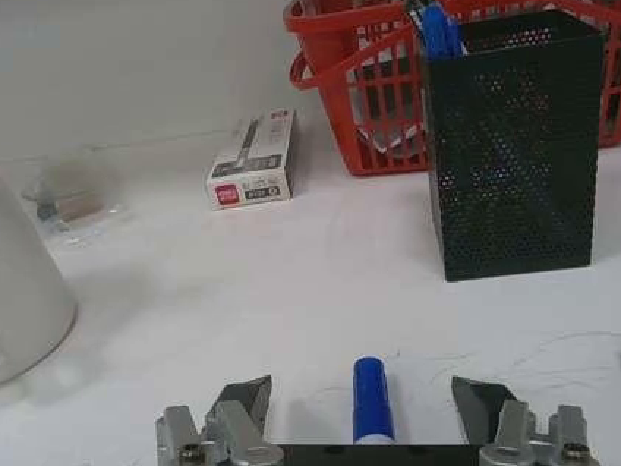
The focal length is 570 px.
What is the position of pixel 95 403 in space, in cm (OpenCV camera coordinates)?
(-9.1, 7.3, 24.3)

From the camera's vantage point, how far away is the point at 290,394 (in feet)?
0.738

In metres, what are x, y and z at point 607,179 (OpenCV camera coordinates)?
(0.175, -0.031, 0.332)

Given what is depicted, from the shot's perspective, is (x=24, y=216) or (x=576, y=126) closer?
(x=576, y=126)

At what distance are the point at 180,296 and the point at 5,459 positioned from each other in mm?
110

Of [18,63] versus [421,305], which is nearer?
[421,305]

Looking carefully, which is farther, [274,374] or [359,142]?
[359,142]

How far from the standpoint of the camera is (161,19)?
504 millimetres

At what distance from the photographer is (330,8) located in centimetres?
46.5

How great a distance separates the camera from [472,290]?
0.262 m

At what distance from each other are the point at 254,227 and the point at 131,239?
0.083m

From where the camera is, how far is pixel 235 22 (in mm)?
498

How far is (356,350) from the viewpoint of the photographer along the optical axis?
24.1cm

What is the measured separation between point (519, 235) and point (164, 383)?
6.70 inches

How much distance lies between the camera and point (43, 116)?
560 millimetres

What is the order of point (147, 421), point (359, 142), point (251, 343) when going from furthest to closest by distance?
point (359, 142) → point (251, 343) → point (147, 421)

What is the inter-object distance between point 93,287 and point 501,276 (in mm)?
224

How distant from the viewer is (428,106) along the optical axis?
0.245 meters

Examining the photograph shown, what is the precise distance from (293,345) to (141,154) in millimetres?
334

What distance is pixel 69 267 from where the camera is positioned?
35.9 cm

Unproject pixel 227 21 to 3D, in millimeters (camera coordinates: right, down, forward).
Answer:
(-69, -179, 498)

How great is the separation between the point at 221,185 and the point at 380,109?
114 millimetres

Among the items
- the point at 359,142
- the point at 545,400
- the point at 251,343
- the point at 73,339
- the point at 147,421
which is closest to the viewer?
the point at 545,400
